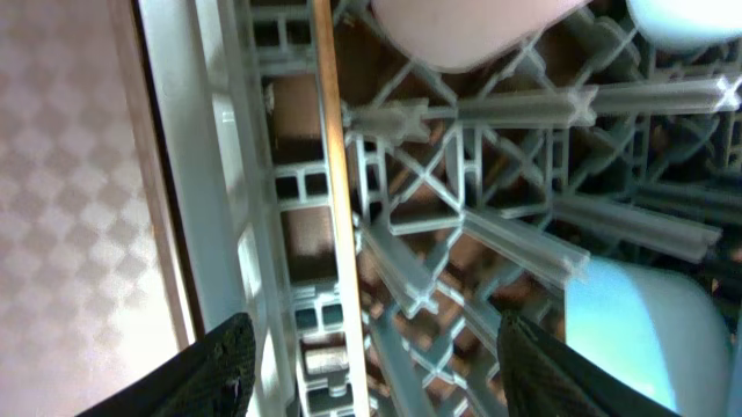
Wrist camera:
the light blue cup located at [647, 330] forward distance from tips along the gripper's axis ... 3 cm
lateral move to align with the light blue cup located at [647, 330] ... right: 9 cm
